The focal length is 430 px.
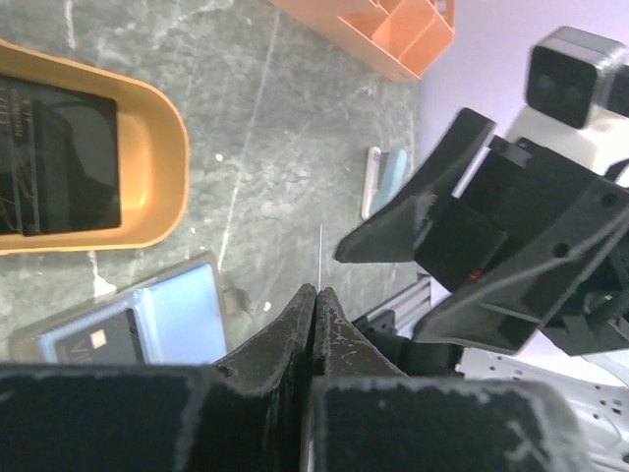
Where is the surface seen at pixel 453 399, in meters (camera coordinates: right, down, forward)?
(0.011, 0.013, 0.032)

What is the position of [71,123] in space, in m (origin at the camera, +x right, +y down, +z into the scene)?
(-0.148, -0.069, 0.265)

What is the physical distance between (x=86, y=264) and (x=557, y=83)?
0.308 meters

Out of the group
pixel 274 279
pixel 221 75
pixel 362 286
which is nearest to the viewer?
pixel 221 75

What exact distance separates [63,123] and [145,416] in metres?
0.279

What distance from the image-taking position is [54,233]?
10.33 inches

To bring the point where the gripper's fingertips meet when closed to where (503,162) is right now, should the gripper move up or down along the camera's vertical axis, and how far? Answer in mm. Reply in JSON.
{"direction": "up", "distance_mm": 62}

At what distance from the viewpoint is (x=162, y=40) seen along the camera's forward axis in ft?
1.056

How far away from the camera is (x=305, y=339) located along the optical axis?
0.093 metres

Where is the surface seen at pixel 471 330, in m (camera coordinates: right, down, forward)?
(0.079, 0.048, 0.209)

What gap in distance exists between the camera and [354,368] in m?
0.076

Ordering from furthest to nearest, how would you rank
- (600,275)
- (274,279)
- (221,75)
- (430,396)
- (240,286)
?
(274,279)
(240,286)
(221,75)
(600,275)
(430,396)

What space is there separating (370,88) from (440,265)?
1.306 ft

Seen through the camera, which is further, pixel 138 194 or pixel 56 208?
pixel 138 194

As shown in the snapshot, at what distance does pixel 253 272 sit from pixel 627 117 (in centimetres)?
32.3

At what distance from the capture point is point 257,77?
408 millimetres

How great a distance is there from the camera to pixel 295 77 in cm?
45.4

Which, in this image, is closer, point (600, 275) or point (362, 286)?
point (600, 275)

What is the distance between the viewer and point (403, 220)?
0.238 meters

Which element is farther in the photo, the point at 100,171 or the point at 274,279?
the point at 274,279

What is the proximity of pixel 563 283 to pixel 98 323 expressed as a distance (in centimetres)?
28.3

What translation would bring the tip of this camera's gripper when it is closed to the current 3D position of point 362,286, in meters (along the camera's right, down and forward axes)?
(0.069, 0.056, 0.468)

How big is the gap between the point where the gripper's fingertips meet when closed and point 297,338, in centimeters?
5.8

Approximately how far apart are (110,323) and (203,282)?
8.4cm

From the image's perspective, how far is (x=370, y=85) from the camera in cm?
58.9

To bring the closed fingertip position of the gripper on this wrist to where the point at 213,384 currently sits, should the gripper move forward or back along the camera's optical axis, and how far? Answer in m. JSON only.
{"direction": "back", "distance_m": 0.113}

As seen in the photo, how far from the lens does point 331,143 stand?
522 millimetres
